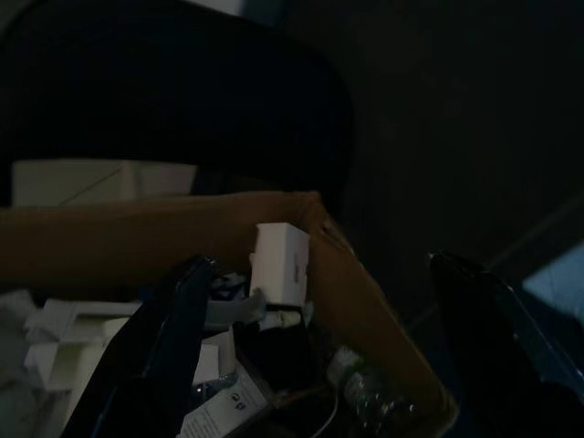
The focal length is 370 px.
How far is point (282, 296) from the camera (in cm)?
37.3
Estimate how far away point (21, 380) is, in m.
0.26
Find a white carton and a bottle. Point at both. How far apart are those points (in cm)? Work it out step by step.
White carton: at (280, 263), depth ≈ 37.8 cm
Bottle: at (360, 382), depth ≈ 35.7 cm
Gap across the image ≈ 13.7 cm
Depth gap = 37.8 - 35.7 = 2.1 cm
Distance = √(gap across the image² + depth gap²) = √(13.7² + 2.1²) = 13.9 cm
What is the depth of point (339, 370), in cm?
37.4
